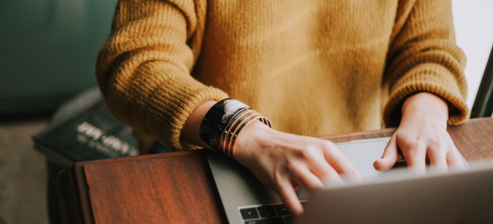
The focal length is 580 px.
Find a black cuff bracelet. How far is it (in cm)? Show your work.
Pixel: (227, 124)
Edges: (202, 140), (249, 108)
Size in pixels = √((249 - 202)² + (140 - 108)²) = 57 px
Physical size ≈ 6.0 cm
Distance = focal length · physical size / size in pixels = 580 · 6.0 / 57 = 61.1 cm
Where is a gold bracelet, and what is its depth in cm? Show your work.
Pixel: (237, 128)
Edges: (220, 148), (257, 112)
Size in pixels = √((257 - 220)² + (148 - 112)²) = 52 px
Physical size ≈ 5.4 cm
Distance = focal length · physical size / size in pixels = 580 · 5.4 / 52 = 60.2 cm
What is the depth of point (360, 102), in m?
0.880
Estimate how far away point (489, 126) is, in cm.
68.6
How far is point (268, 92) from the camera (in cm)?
82.4
